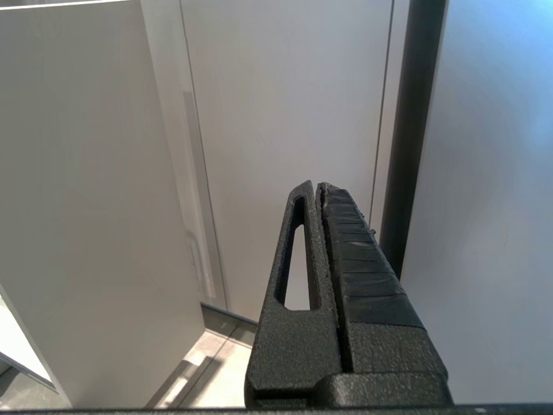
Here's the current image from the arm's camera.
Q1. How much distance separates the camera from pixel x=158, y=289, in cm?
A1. 68 cm

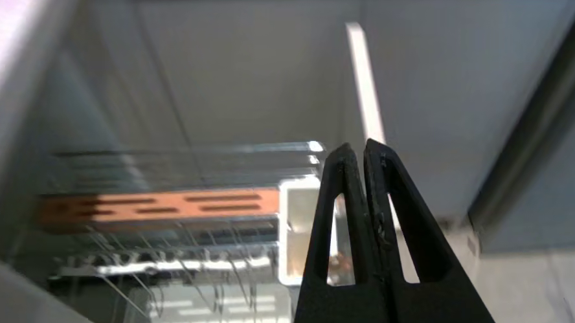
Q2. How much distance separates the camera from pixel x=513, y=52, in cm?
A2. 68 cm

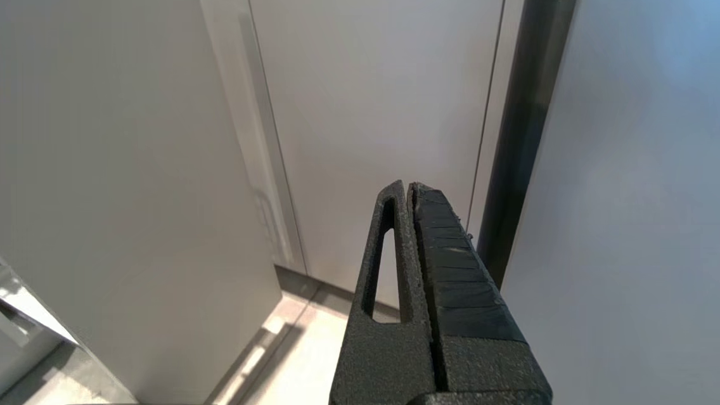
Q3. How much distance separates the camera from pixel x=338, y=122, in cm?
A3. 58 cm

